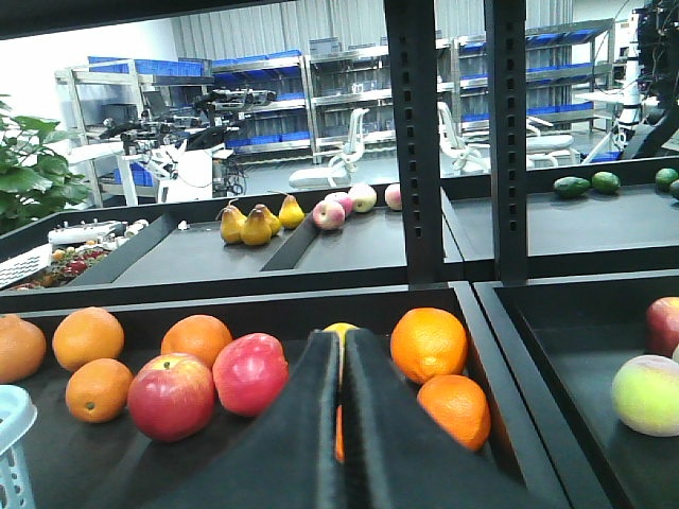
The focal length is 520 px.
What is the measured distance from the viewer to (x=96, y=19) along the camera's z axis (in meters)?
0.833

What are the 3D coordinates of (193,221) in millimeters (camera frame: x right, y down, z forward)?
(-439, -49, 1582)

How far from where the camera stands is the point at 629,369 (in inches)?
21.19

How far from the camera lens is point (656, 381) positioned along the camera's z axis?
20.19 inches

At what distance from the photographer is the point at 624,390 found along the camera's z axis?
528mm

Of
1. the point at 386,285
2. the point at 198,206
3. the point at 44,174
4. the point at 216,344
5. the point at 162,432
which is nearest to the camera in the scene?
the point at 162,432

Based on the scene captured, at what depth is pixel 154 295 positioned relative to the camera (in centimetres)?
91.6

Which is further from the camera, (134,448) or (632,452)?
(134,448)

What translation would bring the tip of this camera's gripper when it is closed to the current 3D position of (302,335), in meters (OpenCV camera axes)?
(-0.057, 0.120, 0.684)

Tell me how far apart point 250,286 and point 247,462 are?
0.842m

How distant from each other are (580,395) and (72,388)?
0.589 meters

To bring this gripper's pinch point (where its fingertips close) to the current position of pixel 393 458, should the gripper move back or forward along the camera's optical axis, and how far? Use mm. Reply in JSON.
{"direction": "back", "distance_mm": 51}

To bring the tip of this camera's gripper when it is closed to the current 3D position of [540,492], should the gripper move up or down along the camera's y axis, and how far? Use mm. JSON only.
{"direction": "down", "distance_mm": 155}

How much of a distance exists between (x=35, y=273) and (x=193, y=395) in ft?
2.473

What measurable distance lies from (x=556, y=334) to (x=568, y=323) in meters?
0.028

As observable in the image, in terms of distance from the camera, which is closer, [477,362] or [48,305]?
[477,362]

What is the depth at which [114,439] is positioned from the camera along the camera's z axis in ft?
2.016

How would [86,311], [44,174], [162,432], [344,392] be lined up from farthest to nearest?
[44,174] > [86,311] > [162,432] > [344,392]

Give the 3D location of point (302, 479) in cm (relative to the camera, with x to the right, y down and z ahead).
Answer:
(-0.4, 2.9, 6.4)

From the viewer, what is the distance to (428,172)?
0.746 metres

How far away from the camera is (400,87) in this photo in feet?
2.349

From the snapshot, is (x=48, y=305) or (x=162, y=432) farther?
(x=48, y=305)

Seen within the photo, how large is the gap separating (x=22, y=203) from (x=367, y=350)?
2584 mm

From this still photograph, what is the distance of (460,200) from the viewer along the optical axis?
4.932 ft

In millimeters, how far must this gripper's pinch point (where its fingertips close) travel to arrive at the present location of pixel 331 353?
19

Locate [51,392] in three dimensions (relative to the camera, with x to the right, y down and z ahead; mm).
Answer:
(-397, 214, 733)

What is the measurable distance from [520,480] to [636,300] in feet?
1.383
